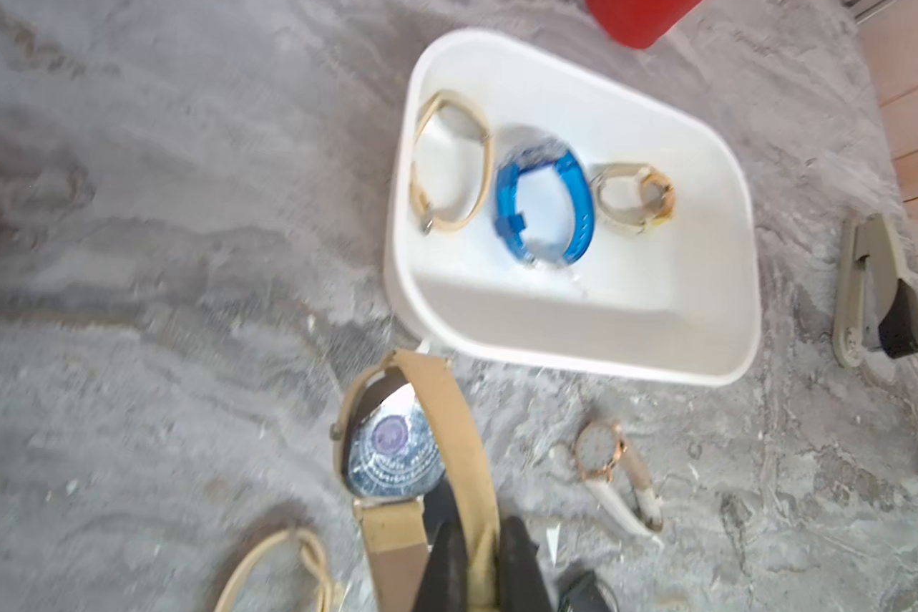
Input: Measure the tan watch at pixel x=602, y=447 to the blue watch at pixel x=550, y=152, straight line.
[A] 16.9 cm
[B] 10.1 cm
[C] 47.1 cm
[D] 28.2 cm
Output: [A] 16.9 cm
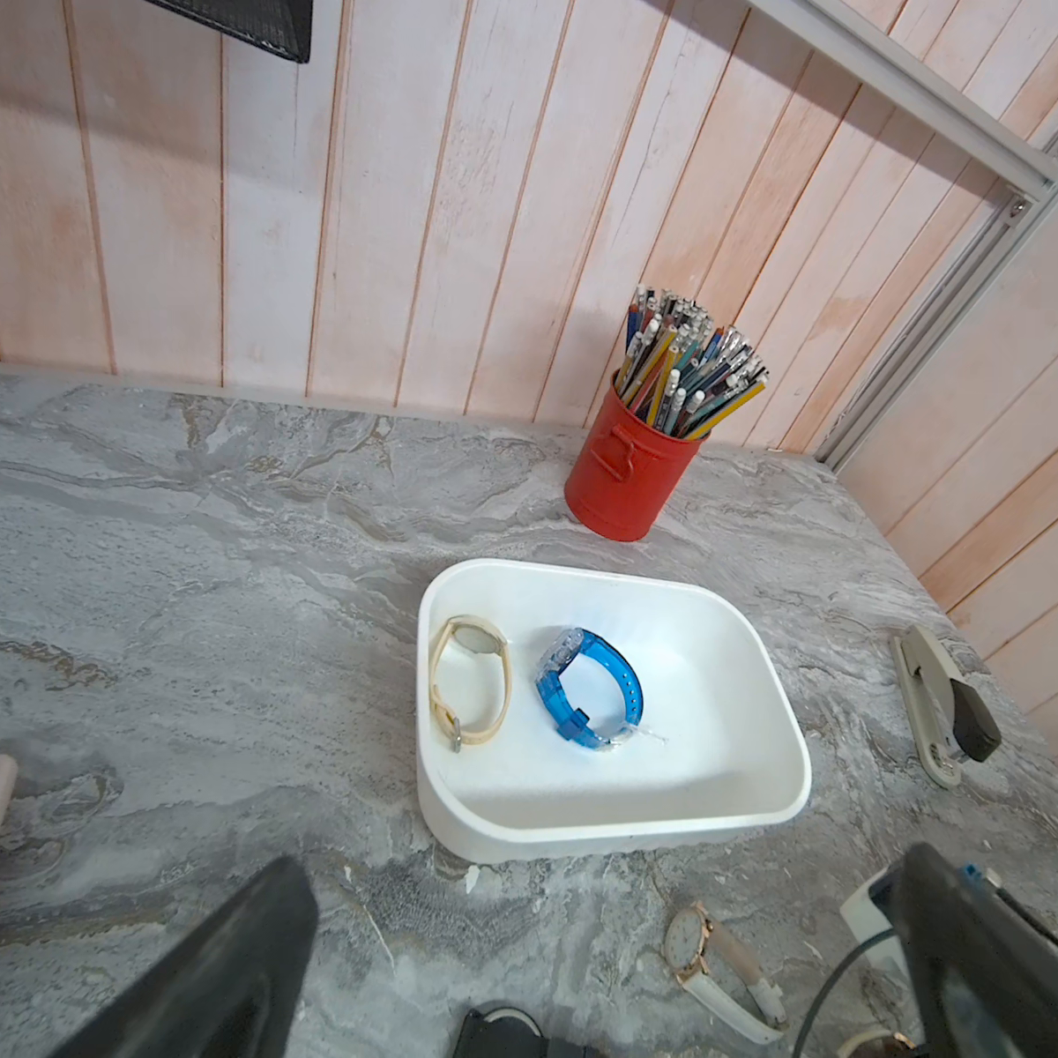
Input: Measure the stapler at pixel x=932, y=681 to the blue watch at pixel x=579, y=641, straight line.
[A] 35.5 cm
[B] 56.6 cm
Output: [A] 35.5 cm
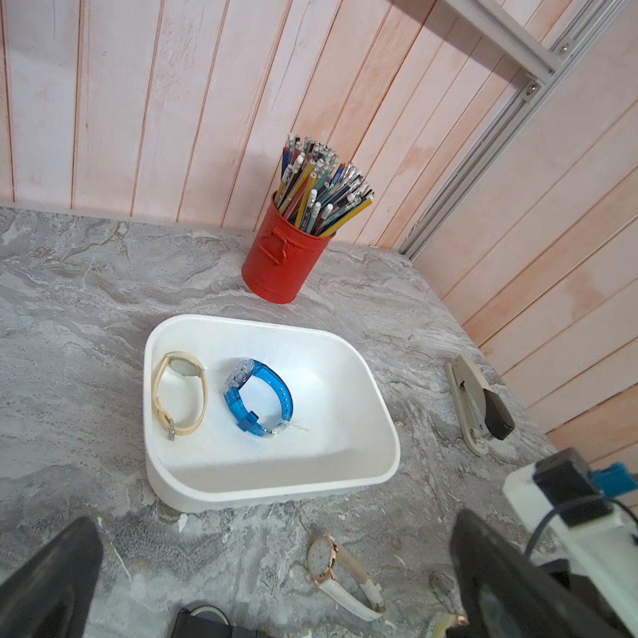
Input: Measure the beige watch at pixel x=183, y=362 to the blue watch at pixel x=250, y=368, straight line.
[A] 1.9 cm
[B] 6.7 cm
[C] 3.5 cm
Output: [B] 6.7 cm
